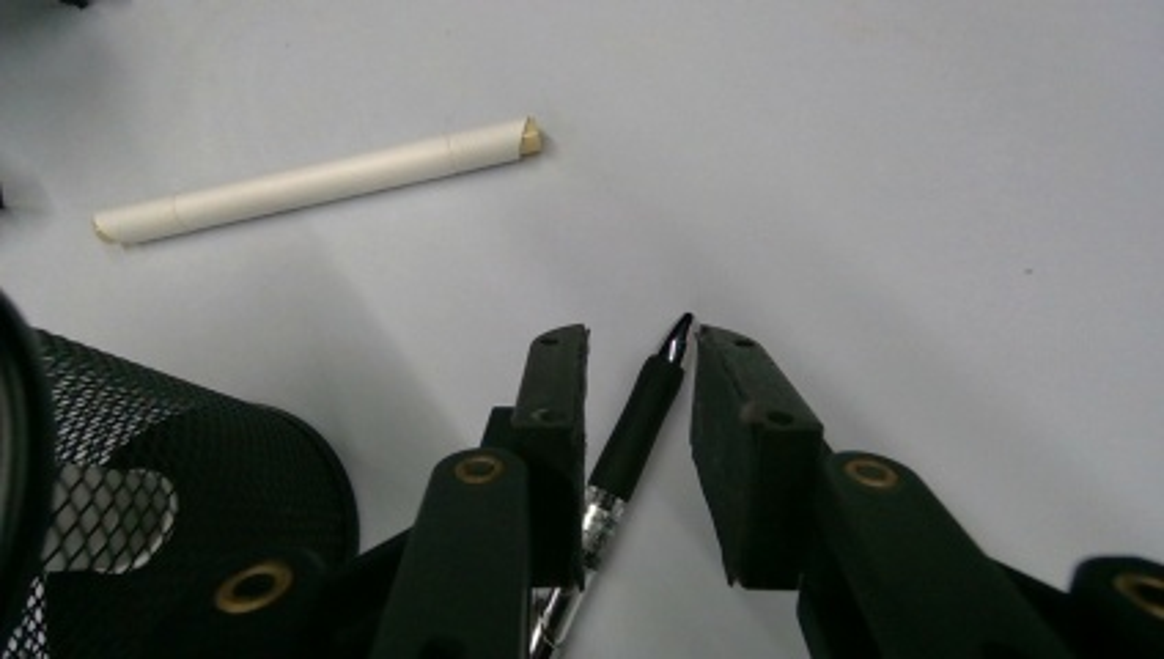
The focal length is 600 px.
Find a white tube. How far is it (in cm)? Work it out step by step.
Position in the image: (495, 144)
Endpoints: (98, 232), (540, 135)
Size in the image = √((540 − 98)² + (232 − 135)²) = 453 px
Physical size ≈ 14.5 cm
Distance from the camera = focal length × physical size / size in the image = 600 × 14.5 / 453 = 19.2 cm
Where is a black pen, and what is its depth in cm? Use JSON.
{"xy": [624, 457], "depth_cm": 15.3}
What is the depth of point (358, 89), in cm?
21.4
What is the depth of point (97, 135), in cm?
21.8
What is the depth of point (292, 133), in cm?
20.9
